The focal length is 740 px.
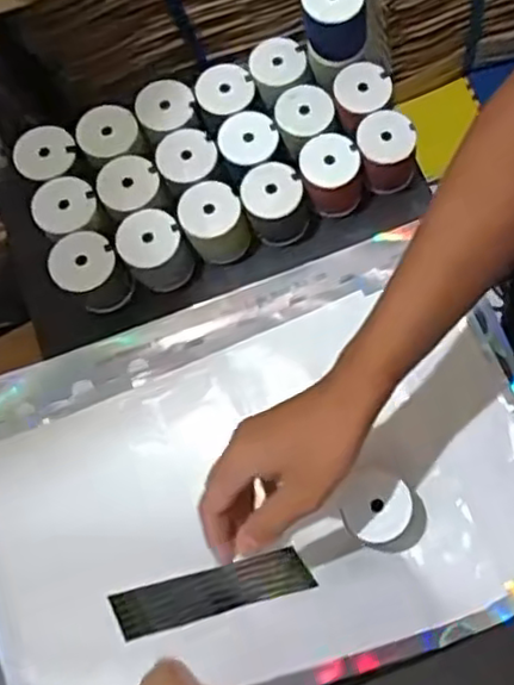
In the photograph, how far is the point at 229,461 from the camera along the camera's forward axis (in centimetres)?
50.9

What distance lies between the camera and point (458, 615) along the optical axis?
0.60 meters

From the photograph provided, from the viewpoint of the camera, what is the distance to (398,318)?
18.43 inches

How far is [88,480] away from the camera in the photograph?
684mm

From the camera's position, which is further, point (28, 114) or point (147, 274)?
point (28, 114)

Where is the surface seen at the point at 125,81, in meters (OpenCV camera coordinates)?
(-0.170, -0.354, 1.025)

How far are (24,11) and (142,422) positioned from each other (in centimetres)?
50.6

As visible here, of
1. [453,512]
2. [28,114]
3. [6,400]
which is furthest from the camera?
[28,114]

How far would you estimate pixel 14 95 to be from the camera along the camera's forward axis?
96.1 centimetres

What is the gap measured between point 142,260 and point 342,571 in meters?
0.31

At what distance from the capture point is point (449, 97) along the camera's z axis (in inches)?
60.50

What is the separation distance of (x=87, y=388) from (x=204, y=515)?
0.755 feet

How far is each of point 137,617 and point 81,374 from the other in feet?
0.78

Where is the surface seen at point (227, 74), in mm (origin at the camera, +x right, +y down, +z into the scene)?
(-26, -256, 706)

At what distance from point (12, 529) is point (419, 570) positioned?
1.103 ft

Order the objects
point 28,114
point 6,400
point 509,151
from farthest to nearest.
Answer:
point 28,114 > point 6,400 > point 509,151

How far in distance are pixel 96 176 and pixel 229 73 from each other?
158 mm

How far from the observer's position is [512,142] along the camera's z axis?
42.0 centimetres

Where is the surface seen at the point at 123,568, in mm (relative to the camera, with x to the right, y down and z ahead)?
(-105, 186, 661)

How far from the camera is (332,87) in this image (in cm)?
68.9

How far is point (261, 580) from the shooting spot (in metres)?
0.60

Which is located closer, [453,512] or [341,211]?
[453,512]

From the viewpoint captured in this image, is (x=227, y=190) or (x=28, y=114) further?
(x=28, y=114)
